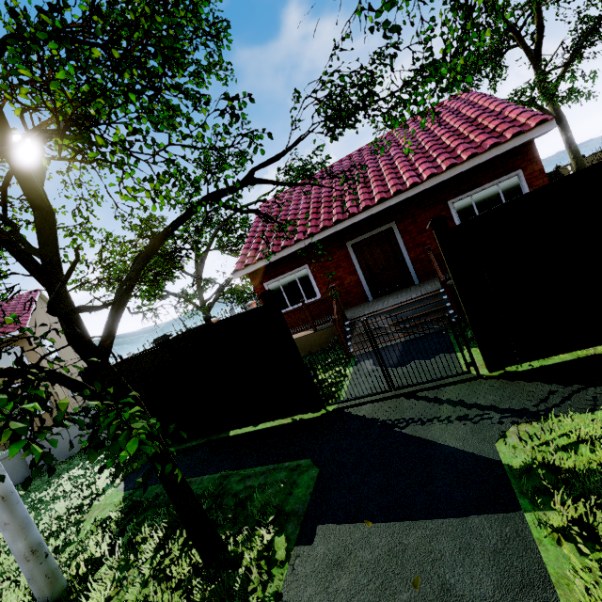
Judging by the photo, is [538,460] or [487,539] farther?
[538,460]

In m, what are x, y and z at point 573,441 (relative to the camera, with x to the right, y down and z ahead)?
(2.81, 1.45, 3.10)

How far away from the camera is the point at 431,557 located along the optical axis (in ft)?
8.70

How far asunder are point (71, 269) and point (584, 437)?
513 cm

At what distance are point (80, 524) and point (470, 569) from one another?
705 centimetres

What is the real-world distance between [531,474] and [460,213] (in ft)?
26.9

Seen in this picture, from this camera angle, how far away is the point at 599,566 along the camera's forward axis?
2.15 metres

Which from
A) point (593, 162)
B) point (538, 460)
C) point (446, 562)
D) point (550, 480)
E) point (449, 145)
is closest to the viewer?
point (446, 562)

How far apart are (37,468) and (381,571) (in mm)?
2869

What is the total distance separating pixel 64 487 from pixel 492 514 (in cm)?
1030

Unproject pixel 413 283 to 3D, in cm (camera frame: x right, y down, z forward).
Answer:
(382, -59, 1022)

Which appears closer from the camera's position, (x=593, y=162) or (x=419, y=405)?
(x=419, y=405)

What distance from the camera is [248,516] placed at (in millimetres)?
4082

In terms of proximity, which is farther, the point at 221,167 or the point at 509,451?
the point at 221,167

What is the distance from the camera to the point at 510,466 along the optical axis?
3.17m

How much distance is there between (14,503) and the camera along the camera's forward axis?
395 centimetres

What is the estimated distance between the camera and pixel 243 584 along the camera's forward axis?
3.19 m

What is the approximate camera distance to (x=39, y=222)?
10.2 ft

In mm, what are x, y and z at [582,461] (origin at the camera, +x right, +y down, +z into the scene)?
(2707, 1541, 2893)

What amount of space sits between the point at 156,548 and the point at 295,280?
868cm

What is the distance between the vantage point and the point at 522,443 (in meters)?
3.34

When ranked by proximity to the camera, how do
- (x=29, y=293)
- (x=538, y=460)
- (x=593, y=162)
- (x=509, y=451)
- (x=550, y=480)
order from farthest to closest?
(x=29, y=293), (x=593, y=162), (x=509, y=451), (x=538, y=460), (x=550, y=480)

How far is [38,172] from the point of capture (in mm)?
3219
